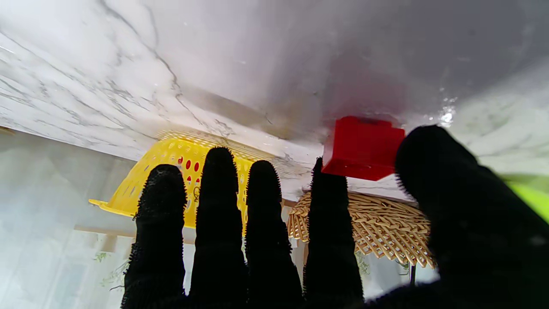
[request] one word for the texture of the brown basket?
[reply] woven
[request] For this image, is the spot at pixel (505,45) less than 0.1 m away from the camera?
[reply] yes
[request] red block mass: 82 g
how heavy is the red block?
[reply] The red block is listed at 82 g.
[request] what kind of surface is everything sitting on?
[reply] It's a glossy white surface with grey marble-style veining.
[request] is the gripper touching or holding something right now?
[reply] yes, a red block
